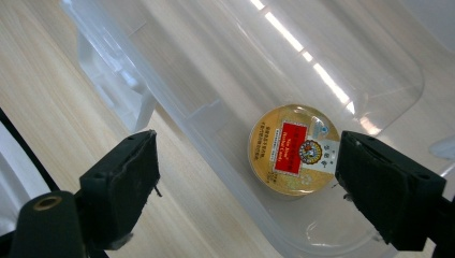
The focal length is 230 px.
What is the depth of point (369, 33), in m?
0.207
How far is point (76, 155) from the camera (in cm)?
21.2
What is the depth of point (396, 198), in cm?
6.8
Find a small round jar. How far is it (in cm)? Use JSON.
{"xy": [294, 148], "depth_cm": 17.5}
